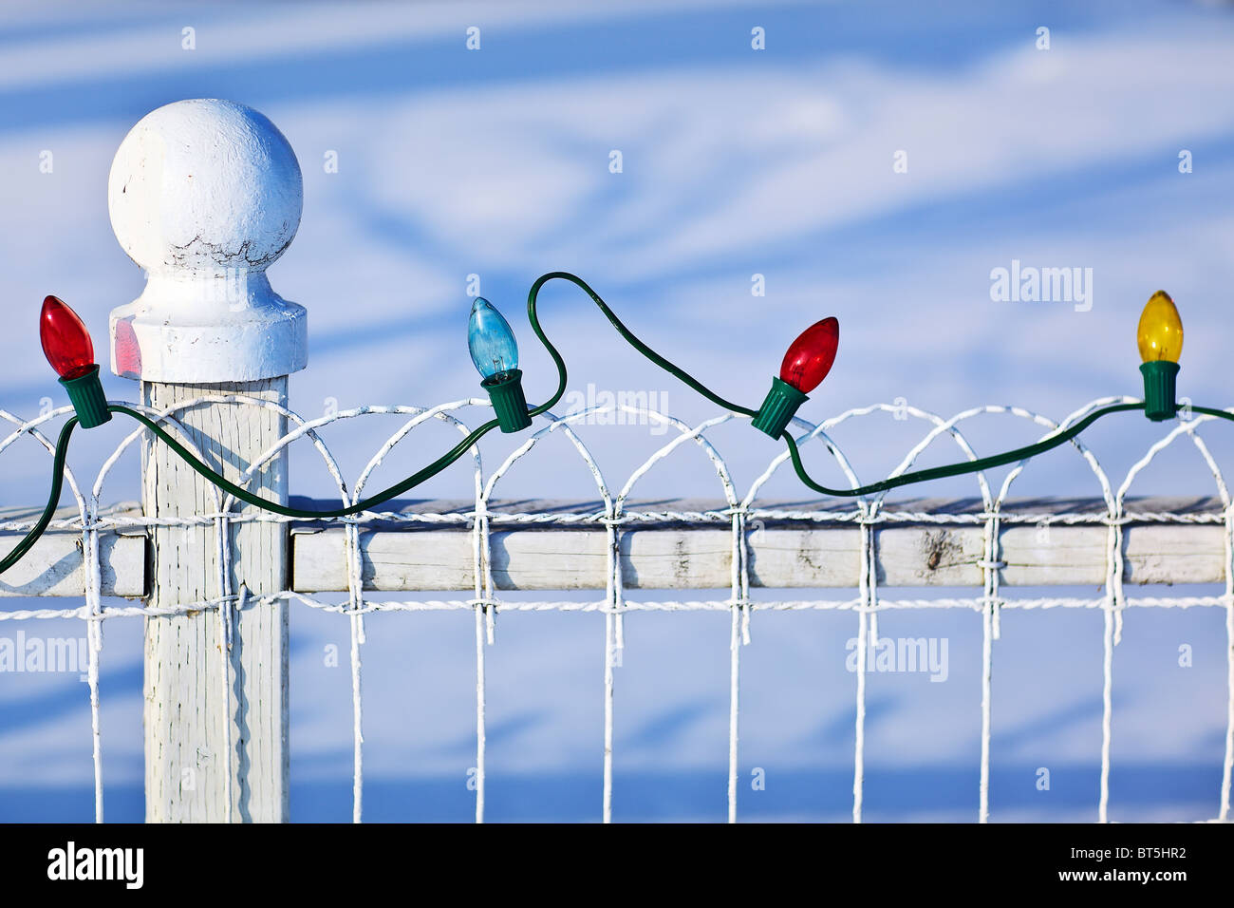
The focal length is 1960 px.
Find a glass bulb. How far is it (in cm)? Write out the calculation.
Location: (490, 341)
Opposite edges: (477, 296), (501, 377)
Apparent size = √((501 − 477)² + (377 − 296)²) = 84 px
Real size ≈ 5.1 cm
Distance = focal length × real size ÷ apparent size = 1960 × 5.1 ÷ 84 = 119.0 cm
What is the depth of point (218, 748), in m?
1.264
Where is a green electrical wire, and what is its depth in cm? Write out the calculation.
Location: (958, 466)
Opposite edges: (806, 484), (1228, 414)
Apparent size = √((1228 − 806)² + (484 − 414)²) = 428 px
Real size ≈ 26.9 cm
Distance = focal length × real size ÷ apparent size = 1960 × 26.9 ÷ 428 = 123.2 cm
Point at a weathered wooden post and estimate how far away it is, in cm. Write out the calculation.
Location: (181, 352)
Opposite edges: (201, 101), (221, 817)
Apparent size = √((221 − 201)² + (817 − 101)²) = 716 px
Real size ≈ 45.2 cm
Distance = focal length × real size ÷ apparent size = 1960 × 45.2 ÷ 716 = 123.7 cm
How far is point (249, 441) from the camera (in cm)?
124.6
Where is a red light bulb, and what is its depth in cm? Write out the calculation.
Location: (65, 340)
Opposite edges: (48, 296), (79, 377)
Apparent size = √((79 − 48)² + (377 − 296)²) = 87 px
Real size ≈ 5.3 cm
Distance = focal length × real size ÷ apparent size = 1960 × 5.3 ÷ 87 = 119.4 cm
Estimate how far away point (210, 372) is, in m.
1.220
